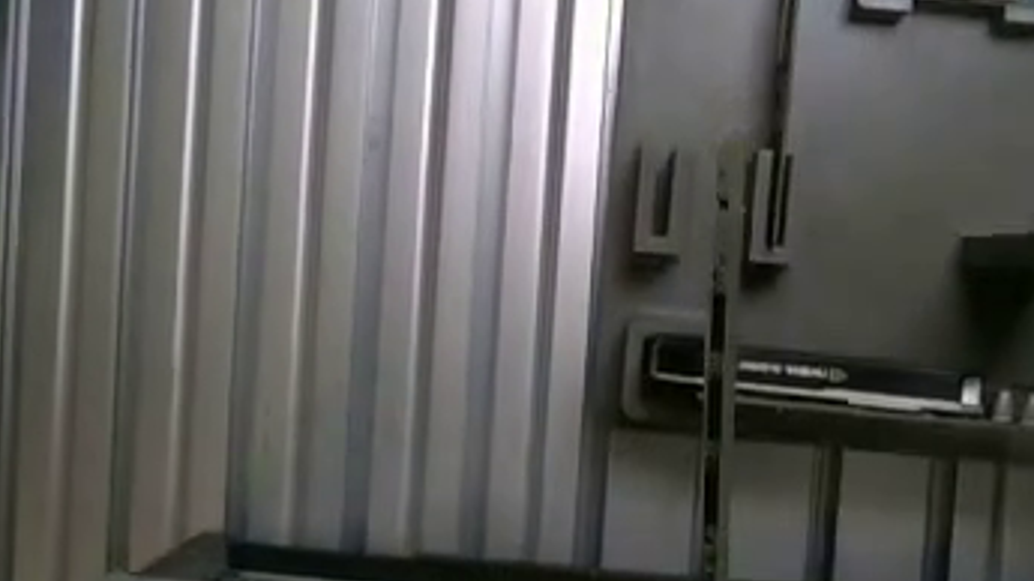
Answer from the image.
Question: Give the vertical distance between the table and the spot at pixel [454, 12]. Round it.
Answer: 0.00m

